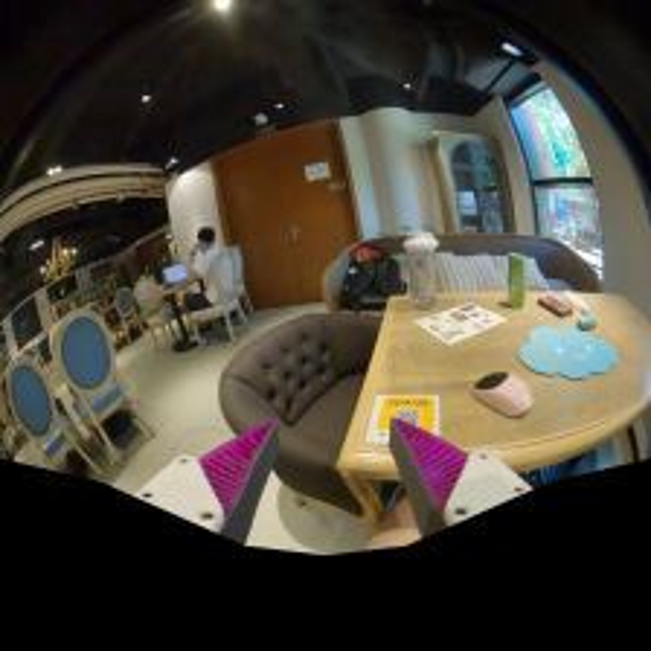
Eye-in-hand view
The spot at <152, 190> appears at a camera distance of 361.0 centimetres.
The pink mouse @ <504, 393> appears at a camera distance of 28.4 centimetres.
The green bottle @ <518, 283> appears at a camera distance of 54.4 centimetres.
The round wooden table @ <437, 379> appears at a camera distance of 39.7 centimetres.
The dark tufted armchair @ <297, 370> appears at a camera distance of 80.8 centimetres.
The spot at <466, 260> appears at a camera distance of 135.4 centimetres.
